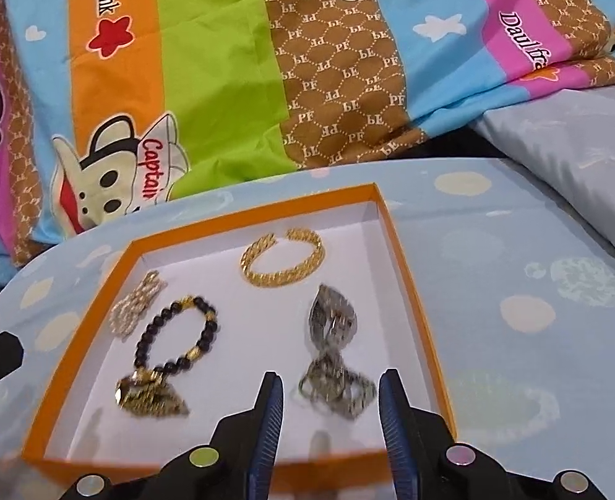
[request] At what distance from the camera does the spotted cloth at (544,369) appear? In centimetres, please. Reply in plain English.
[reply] The camera is separated from the spotted cloth at (544,369) by 14.8 centimetres.
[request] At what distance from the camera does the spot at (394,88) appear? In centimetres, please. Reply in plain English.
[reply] The camera is separated from the spot at (394,88) by 38.2 centimetres.
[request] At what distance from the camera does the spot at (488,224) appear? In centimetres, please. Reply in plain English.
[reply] The camera is separated from the spot at (488,224) by 25.5 centimetres.
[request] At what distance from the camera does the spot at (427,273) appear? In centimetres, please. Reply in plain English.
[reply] The camera is separated from the spot at (427,273) by 22.8 centimetres.
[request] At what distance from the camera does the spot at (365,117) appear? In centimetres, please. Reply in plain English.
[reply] The camera is separated from the spot at (365,117) by 39.5 centimetres.
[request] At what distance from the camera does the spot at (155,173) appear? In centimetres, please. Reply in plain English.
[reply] The camera is separated from the spot at (155,173) by 45.6 centimetres.
